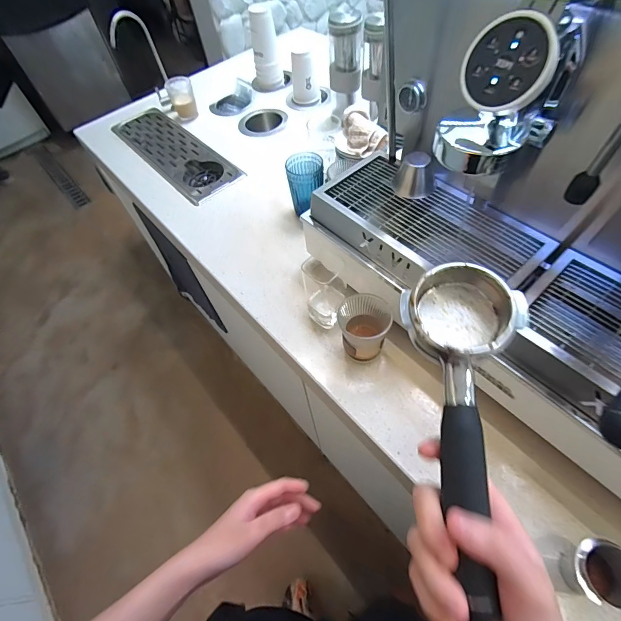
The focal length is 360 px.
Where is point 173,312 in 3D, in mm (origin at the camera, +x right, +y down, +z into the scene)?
(-662, 9, 1728)

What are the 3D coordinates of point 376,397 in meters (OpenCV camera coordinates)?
(0.107, 0.141, 0.580)

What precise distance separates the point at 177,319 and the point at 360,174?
1.332 m

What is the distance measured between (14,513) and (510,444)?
1553 mm

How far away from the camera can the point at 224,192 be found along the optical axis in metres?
0.905

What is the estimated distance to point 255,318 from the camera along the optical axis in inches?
26.86

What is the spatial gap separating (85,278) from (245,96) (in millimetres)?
1348

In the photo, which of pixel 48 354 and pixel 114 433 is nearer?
pixel 114 433

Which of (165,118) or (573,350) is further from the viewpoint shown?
(165,118)

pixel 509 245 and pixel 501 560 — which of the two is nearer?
pixel 501 560

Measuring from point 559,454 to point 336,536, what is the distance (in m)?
0.911

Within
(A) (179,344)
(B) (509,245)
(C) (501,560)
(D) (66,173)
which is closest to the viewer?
(C) (501,560)

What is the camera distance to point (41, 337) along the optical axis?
167.6 centimetres

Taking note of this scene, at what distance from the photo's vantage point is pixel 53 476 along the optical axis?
1.377 meters

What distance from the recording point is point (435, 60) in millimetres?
532

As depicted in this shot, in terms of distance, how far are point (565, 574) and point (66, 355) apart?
187.4cm

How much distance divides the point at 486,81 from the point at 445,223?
222 mm

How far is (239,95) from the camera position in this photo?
1.085m

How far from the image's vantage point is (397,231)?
0.551 meters

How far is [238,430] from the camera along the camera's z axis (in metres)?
1.368

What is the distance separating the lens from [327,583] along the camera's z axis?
1075 mm

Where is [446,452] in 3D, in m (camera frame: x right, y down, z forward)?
(0.092, 0.095, 0.240)

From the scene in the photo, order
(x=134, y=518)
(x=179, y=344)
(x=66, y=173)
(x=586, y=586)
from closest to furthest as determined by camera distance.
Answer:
1. (x=586, y=586)
2. (x=134, y=518)
3. (x=179, y=344)
4. (x=66, y=173)
